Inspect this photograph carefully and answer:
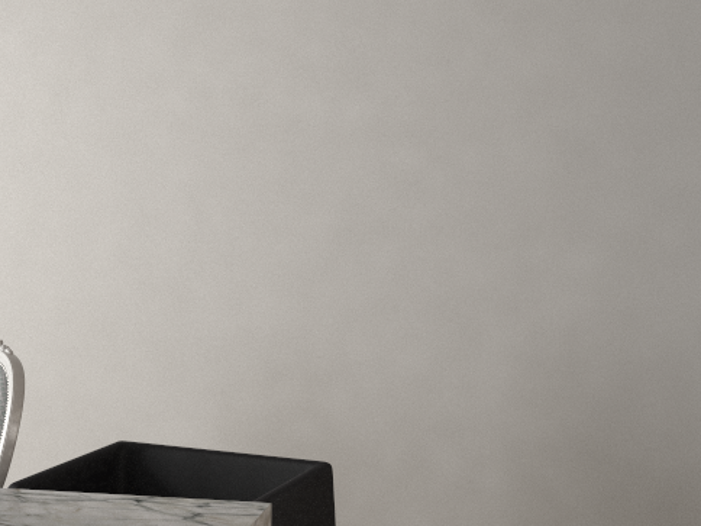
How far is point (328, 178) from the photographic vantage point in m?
4.67

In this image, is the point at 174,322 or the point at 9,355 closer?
the point at 9,355

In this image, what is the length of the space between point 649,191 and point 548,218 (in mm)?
361

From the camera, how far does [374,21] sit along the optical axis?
4.63m

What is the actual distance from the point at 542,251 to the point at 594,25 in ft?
2.63

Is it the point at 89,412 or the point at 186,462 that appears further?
the point at 89,412

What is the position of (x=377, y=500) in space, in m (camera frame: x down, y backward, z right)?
(0.87, -4.67, 0.10)

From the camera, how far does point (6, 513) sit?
2.30 m

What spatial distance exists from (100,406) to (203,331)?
49cm

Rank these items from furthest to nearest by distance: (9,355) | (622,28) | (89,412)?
1. (89,412)
2. (622,28)
3. (9,355)

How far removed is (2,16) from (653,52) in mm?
2368

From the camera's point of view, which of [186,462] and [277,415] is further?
[277,415]

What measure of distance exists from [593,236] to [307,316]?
106 centimetres

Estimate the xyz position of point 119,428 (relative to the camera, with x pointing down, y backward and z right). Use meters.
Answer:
(0.62, -4.80, -0.87)

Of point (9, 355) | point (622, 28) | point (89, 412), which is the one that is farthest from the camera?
point (89, 412)

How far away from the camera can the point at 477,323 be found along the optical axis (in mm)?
4601

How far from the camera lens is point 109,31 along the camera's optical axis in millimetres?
4760

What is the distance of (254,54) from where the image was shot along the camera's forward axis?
4690mm

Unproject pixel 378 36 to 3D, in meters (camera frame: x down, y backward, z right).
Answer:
(-0.80, -4.62, 0.10)

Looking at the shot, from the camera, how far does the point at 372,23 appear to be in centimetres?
463

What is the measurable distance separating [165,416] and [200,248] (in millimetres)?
642

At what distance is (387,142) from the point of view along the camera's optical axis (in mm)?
4630

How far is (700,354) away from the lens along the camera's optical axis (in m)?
4.50
